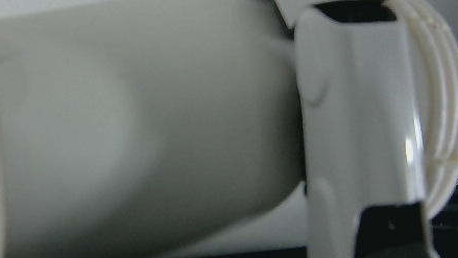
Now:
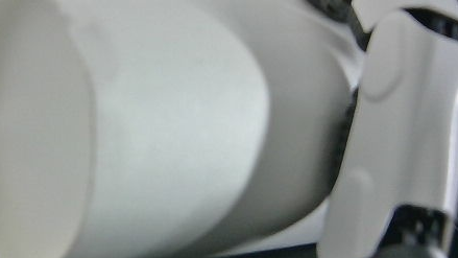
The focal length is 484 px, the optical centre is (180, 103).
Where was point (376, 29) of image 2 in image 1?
moved
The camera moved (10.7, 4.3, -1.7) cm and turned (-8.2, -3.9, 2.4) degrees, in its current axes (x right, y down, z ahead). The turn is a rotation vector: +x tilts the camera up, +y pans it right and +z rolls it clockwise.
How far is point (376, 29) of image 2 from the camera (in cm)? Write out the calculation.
In image 1: it moved, so can't triangulate
Estimated depth ≈ 9.5 cm
